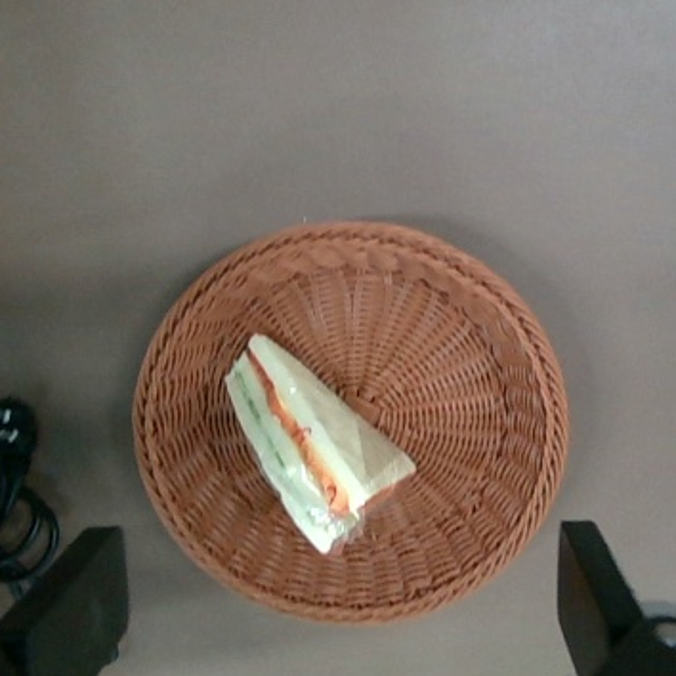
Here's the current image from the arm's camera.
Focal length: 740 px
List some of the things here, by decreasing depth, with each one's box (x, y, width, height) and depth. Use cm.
- brown wicker basket: [134, 223, 435, 400]; 52.6 cm
- wrapped sandwich: [225, 334, 189, 220]; 44.7 cm

